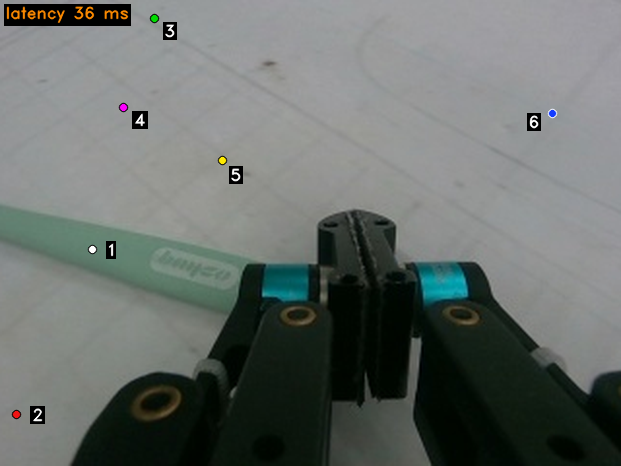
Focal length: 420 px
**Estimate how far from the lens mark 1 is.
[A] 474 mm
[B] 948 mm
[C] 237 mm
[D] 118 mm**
[D]

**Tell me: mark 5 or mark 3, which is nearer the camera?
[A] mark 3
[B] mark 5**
[B]

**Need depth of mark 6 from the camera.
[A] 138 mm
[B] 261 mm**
[A]

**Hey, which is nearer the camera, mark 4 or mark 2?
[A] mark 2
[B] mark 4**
[A]

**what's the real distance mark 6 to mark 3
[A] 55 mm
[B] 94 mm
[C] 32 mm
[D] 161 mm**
[D]

